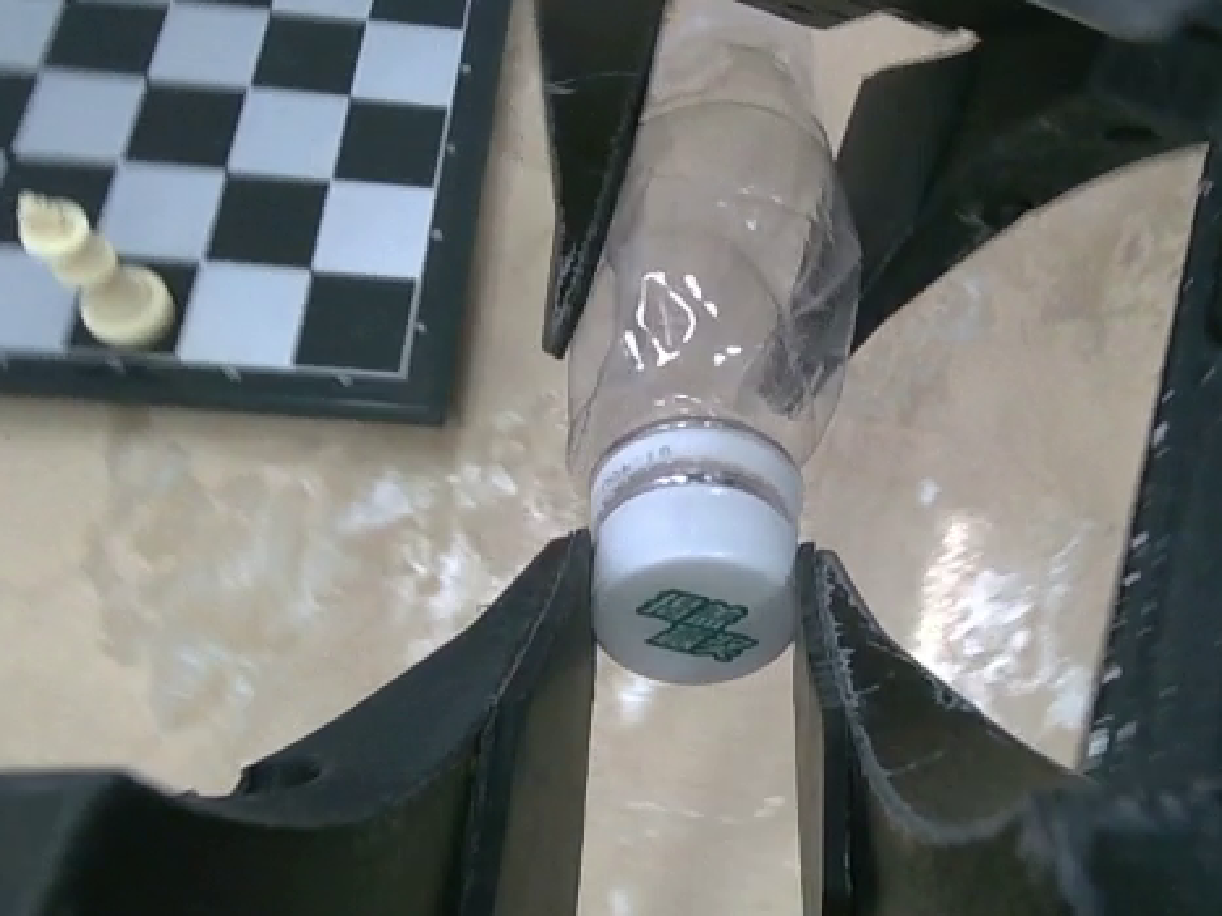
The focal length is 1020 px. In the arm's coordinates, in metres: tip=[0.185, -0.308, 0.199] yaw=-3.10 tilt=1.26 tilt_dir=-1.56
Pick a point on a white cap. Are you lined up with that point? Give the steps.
White cap: at (694, 603)
Spot straight below the gripper: (693, 563)
Error right in the image ≈ 0.000 m
Error up in the image ≈ -0.009 m
Image right, in the arm's axes = (cos(yaw), sin(yaw)) = (cos(-3.10), sin(-3.10)) = (-0.999, -0.042)
Image up, in the arm's axes = (-sin(yaw), cos(yaw)) = (0.042, -0.999)
Move = error right * image right + error up * image up = 0.000 * (-0.999, -0.042) + (-0.009) * (0.042, -0.999) = (0.000, 0.009) m
New position = tip + move = (0.185, -0.308) + (0.000, 0.009) = (0.185, -0.299) m
Length of the move = sqrt(0.000^2 + 0.009^2) = 0.009 m
Lined up (within 0.02 m)? 0.009 < 0.02, so yes
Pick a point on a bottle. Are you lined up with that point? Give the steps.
Bottle: at (718, 320)
Spot straight below the gripper: (693, 563)
Error right in the image ≈ 0.002 m
Error up in the image ≈ 0.036 m
Image right, in the arm's axes = (cos(yaw), sin(yaw)) = (cos(-3.10), sin(-3.10)) = (-0.999, -0.042)
Image up, in the arm's axes = (-sin(yaw), cos(yaw)) = (0.042, -0.999)
Move = error right * image right + error up * image up = 0.002 * (-0.999, -0.042) + 0.036 * (0.042, -0.999) = (0.000, -0.036) m
New position = tip + move = (0.185, -0.308) + (0.000, -0.036) = (0.185, -0.344) m
Length of the move = sqrt(0.000^2 + (-0.036)^2) = 0.036 m
Lined up (within 0.02 m)? 0.036 >= 0.02, so no
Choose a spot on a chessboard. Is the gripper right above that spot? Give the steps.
Chessboard: at (213, 27)
Spot straight below the gripper: (693, 563)
Error right in the image ≈ -0.171 m
Error up in the image ≈ 0.235 m
Image right, in the arm's axes = (cos(yaw), sin(yaw)) = (cos(-3.10), sin(-3.10)) = (-0.999, -0.042)
Image up, in the arm's axes = (-sin(yaw), cos(yaw)) = (0.042, -0.999)
Move = error right * image right + error up * image up = -0.171 * (-0.999, -0.042) + 0.235 * (0.042, -0.999) = (0.181, -0.228) m
New position = tip + move = (0.185, -0.308) + (0.181, -0.228) = (0.366, -0.536) m
Length of the move = sqrt(0.181^2 + (-0.228)^2) = 0.291 m
Lined up (within 0.02 m)? 0.291 >= 0.02, so no
